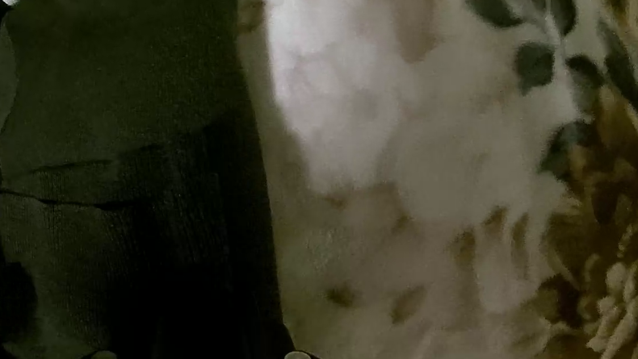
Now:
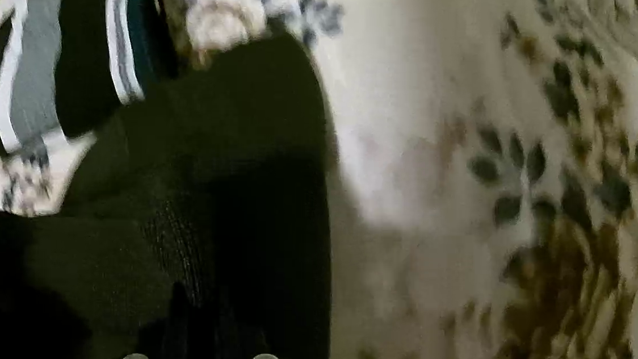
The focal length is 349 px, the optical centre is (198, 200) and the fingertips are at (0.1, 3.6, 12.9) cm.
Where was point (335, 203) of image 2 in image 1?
[267, 71]
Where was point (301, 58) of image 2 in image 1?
out of view
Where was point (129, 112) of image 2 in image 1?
[12, 12]
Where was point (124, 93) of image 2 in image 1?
out of view
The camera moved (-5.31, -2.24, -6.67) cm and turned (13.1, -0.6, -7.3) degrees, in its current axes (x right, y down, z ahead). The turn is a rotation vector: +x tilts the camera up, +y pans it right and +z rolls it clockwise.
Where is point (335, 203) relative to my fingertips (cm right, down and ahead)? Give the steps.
In image 1: (267, 71)
Lens distortion: small
Without the rotation = (267, 71) rotated by (-13.1, 0.6, 7.3) degrees = (277, 165)
Parallax in x = 277 - 335 = -58 px
Pixels from centre = 277 - 198 = 79 px
Depth = (focal length × move right - pixels from centre × move ahead) / parallax = (349 × (-5.31) - 79 × (-6.67)) / (-58) = (-1853.19 - (-526.93)) / (-58) = -1326.26 / (-58) = 22.9 cm
Right of the camera ≈ 9.5 cm
Down from the camera ≈ 0.2 cm
Offset = (right, down, depth) - fingertips = (9.5, 0.2, 22.9) - (0.1, 3.6, 12.9) = (9.4, -3.4, 10.0) cm
Would closing now pinch that exact spot? no
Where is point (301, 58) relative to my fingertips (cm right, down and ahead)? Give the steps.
In image 1: out of view, so can't triangulate
Depth ≈ 23.6 cm
Right of the camera ≈ 7.6 cm
Down from the camera ≈ -10.5 cm
Offset = (right, down, depth) - fingertips = (7.6, -10.5, 23.6) - (0.1, 3.6, 12.9) = (7.5, -14.1, 10.7) cm
Would closing now pinch that exact spot? no
